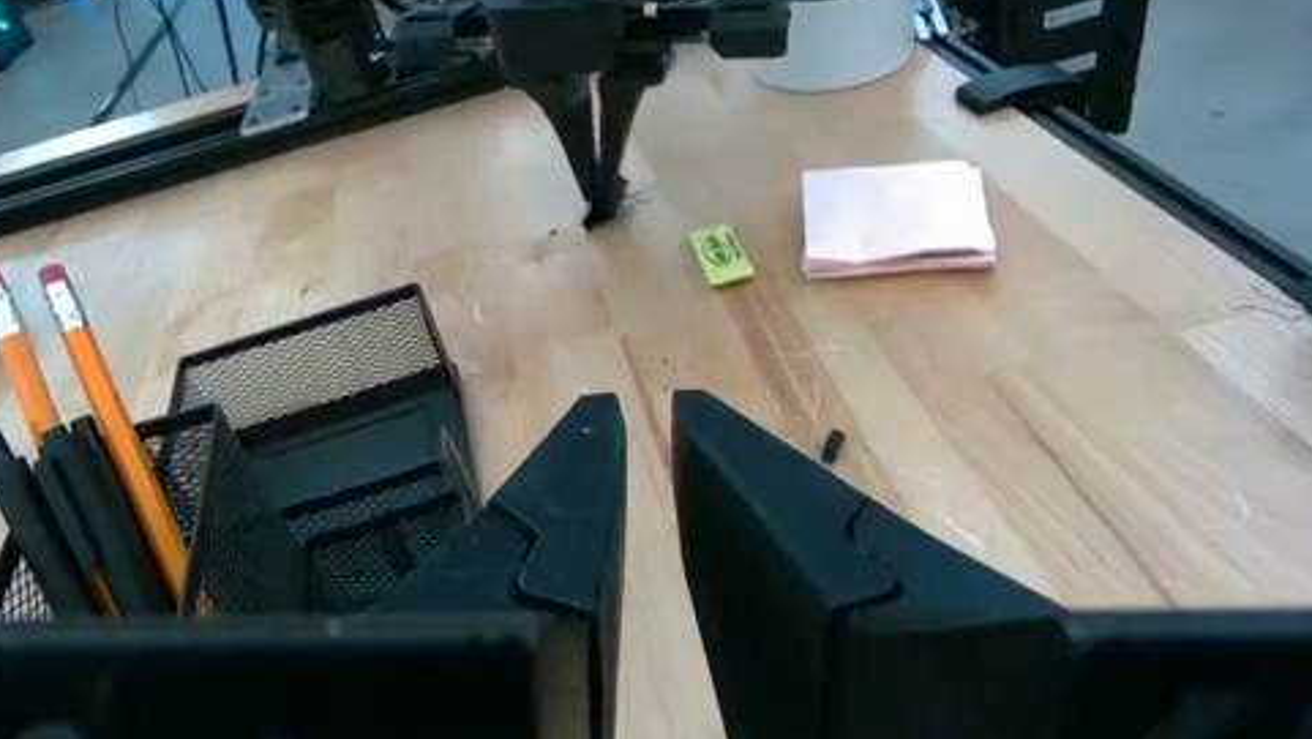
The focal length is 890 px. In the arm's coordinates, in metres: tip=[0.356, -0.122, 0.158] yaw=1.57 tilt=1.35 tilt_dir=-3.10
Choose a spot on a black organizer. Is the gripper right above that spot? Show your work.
Black organizer: at (309, 445)
Spot straight below the gripper: below the picture
Offset right in the picture ≈ -0.150 m
Offset up in the picture ≈ 0.190 m
Picture right, in the arm's axes = (cos(yaw), sin(yaw)) = (cos(1.57), sin(1.57)) = (0.001, 1.000)
Picture up, in the arm's axes = (-sin(yaw), cos(yaw)) = (-1.000, 0.001)
Move = offset right × picture right + offset up × picture up = -0.150 × (0.001, 1.000) + 0.190 × (-1.000, 0.001) = (-0.190, -0.150) m
Goal = tip + move = (0.356, -0.122) + (-0.190, -0.150) = (0.166, -0.272) m
Length of the move = √((-0.190)² + (-0.150)²) = 0.242 m
Lined up (within 0.02 m)? 0.242 ≥ 0.02, so no
